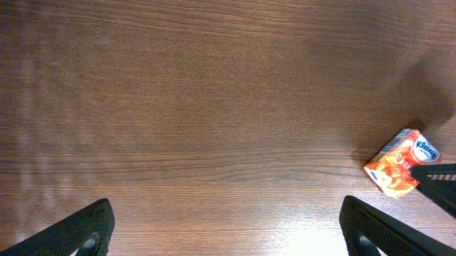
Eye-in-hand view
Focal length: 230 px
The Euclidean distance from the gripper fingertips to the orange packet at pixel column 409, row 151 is 0.282m.
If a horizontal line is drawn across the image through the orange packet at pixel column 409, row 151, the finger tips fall below it.
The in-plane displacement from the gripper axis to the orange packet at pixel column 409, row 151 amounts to 0.217m to the right and 0.074m down.
